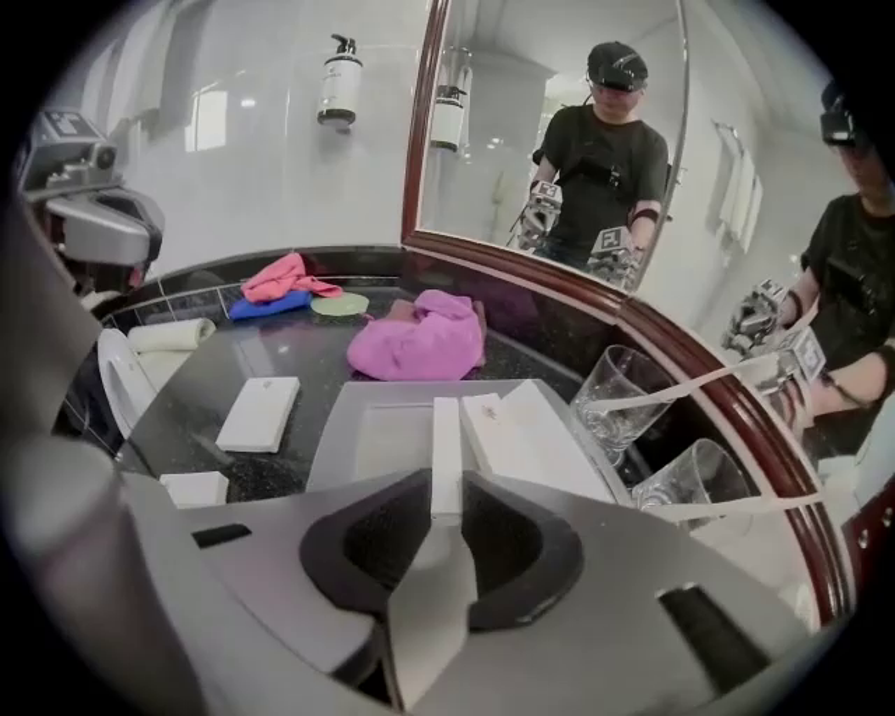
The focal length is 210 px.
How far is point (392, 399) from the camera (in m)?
0.164
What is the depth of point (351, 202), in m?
0.315
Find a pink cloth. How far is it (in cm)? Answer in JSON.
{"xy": [439, 344], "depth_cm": 23.8}
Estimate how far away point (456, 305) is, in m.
0.311
